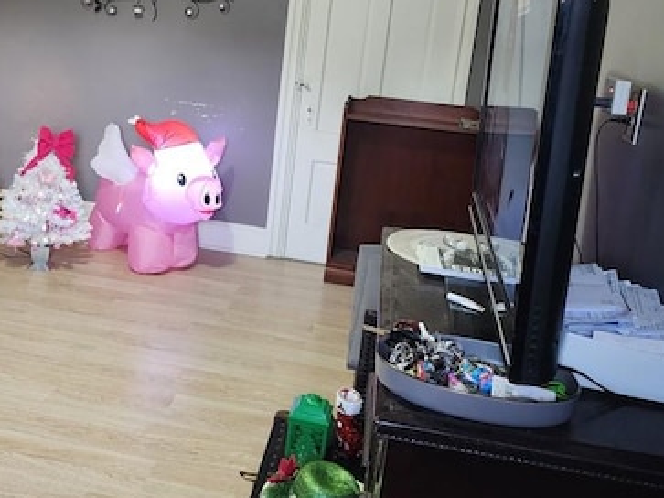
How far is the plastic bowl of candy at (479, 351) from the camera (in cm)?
116.5
